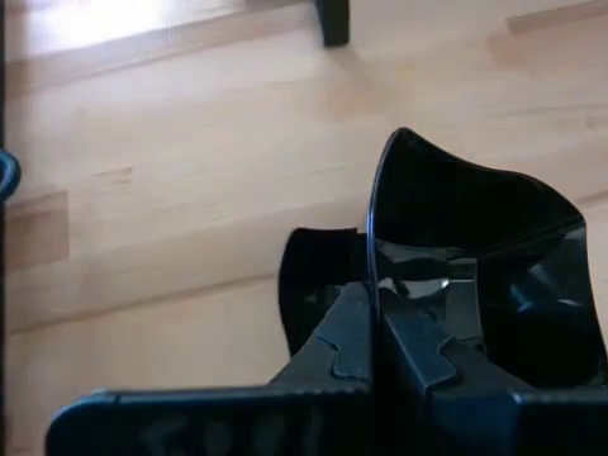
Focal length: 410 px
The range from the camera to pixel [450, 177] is 0.12 m.
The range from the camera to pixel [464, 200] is 0.13 m.
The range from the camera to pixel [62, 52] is 0.26 m.
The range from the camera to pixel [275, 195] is 0.22 m.
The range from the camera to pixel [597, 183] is 0.20 m.
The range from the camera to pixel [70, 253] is 0.22 m.
